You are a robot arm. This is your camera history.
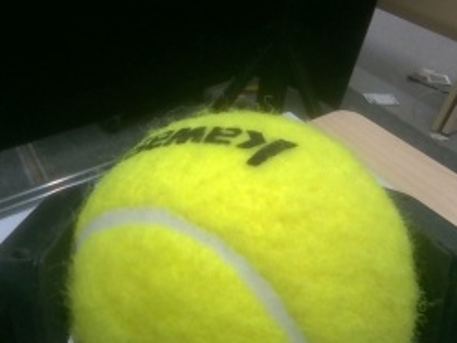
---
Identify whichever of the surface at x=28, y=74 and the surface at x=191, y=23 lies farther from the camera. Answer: The surface at x=191, y=23
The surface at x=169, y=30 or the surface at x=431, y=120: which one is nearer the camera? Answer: The surface at x=169, y=30
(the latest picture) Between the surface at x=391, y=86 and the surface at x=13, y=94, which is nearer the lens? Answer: The surface at x=13, y=94
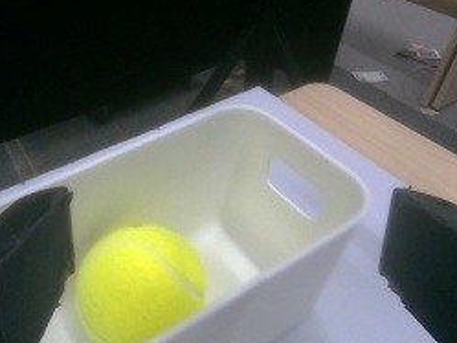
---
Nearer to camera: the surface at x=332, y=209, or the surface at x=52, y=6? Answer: The surface at x=332, y=209
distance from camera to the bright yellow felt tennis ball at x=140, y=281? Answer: 0.19 meters
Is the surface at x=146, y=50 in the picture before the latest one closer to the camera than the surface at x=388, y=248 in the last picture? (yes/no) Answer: No
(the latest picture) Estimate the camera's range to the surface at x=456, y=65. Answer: 1.50 meters
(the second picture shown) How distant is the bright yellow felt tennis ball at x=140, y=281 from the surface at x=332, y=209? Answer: 0.10 meters
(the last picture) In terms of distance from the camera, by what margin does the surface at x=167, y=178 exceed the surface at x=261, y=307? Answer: 0.06 meters
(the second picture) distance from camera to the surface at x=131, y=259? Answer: 0.19 meters
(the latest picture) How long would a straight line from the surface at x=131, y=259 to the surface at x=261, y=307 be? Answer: 0.07 meters
